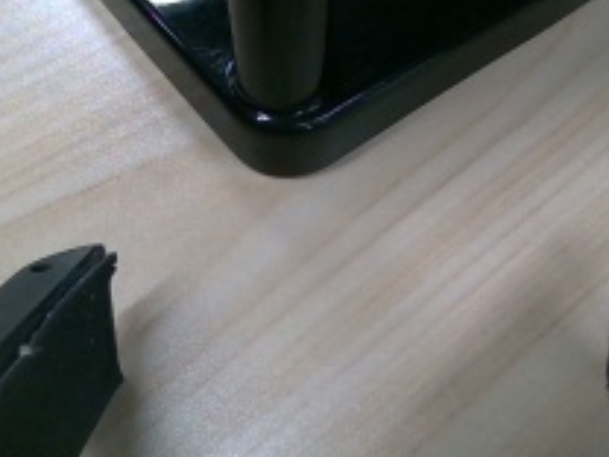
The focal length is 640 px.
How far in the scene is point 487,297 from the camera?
10.9 cm

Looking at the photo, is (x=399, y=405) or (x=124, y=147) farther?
(x=124, y=147)

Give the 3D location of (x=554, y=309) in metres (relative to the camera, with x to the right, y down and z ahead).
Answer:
(0.043, 0.014, 0.109)

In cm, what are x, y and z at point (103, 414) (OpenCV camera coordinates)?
(-3.2, 2.9, 9.9)

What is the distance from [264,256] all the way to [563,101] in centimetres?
7.0

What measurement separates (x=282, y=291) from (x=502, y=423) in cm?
4.1

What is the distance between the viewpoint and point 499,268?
0.112 metres

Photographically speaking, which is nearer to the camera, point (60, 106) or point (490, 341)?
point (490, 341)

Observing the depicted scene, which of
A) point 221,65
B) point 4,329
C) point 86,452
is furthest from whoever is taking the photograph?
point 221,65

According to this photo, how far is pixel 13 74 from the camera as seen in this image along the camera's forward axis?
0.436ft

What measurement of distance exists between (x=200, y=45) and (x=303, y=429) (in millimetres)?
72

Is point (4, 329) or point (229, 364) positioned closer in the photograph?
point (4, 329)

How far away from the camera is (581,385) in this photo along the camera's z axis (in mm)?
102

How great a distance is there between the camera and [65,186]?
120 mm

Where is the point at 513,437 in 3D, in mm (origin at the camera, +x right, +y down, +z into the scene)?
(32, 33, 98)

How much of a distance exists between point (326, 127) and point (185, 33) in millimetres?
34

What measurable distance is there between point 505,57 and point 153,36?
7.3 centimetres

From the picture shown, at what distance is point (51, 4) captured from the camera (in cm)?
14.3

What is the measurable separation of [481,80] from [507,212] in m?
0.032

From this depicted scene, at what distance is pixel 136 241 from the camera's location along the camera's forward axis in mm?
114

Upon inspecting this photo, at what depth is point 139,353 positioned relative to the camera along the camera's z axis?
0.341 feet

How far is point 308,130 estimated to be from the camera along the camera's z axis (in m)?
0.112

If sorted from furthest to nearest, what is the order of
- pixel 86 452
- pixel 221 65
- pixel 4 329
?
pixel 221 65 → pixel 86 452 → pixel 4 329
